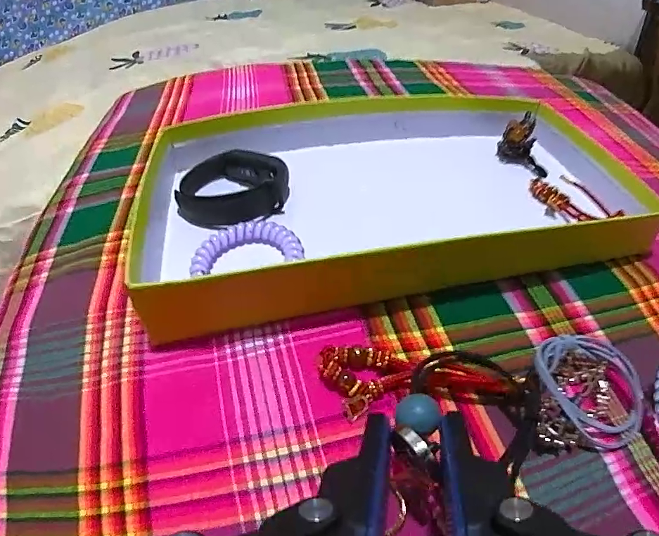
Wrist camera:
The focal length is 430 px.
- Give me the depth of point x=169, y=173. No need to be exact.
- Roughly 26 centimetres.
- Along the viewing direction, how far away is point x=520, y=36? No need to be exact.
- Estimated at 98 centimetres.
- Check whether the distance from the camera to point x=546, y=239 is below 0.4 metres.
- Yes.
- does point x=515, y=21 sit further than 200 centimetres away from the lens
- No.
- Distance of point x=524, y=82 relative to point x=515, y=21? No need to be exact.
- I get 103 centimetres.
